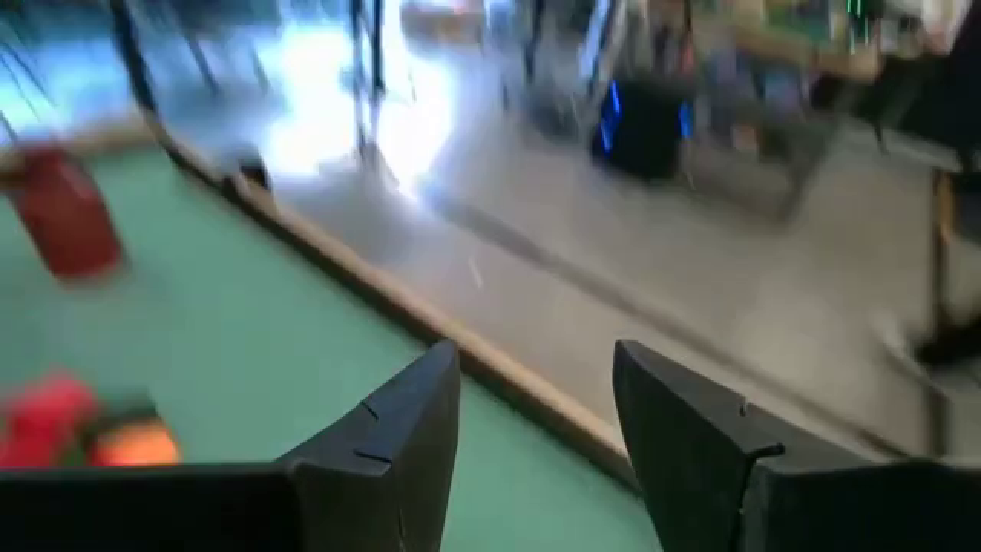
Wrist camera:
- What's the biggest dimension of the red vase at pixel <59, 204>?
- 11.6 centimeters.
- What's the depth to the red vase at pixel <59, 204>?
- 40.9 centimeters.
